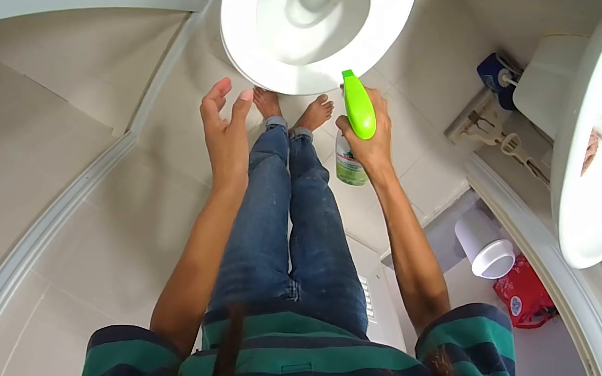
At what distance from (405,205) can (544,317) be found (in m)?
1.495

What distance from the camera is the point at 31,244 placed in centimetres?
46.4

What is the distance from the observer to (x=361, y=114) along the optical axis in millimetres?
381

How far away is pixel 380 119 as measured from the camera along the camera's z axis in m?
0.391

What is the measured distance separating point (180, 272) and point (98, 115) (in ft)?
3.107

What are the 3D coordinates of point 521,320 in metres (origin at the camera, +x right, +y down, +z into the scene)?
(1.178, 0.645, 1.131)

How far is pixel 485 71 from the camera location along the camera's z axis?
86.7 centimetres

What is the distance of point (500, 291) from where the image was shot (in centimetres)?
142.7

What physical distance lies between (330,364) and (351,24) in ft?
2.486

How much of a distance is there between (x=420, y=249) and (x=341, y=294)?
0.570 feet

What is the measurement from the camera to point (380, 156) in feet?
1.287

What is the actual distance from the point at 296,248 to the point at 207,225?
0.329 meters

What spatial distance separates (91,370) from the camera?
19.2cm

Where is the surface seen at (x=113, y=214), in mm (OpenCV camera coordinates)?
(-545, 70, 751)

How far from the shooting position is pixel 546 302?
1.034 metres

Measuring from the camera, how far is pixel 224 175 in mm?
316

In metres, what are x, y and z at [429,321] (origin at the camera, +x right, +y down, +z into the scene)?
(0.177, 0.173, 0.347)
